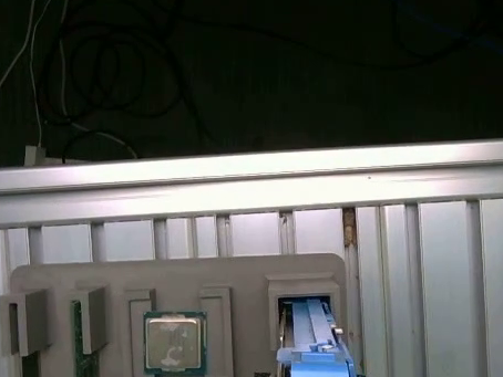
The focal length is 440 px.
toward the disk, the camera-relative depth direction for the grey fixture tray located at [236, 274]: closer
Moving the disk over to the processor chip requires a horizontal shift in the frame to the left.
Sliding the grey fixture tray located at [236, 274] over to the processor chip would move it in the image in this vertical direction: down.
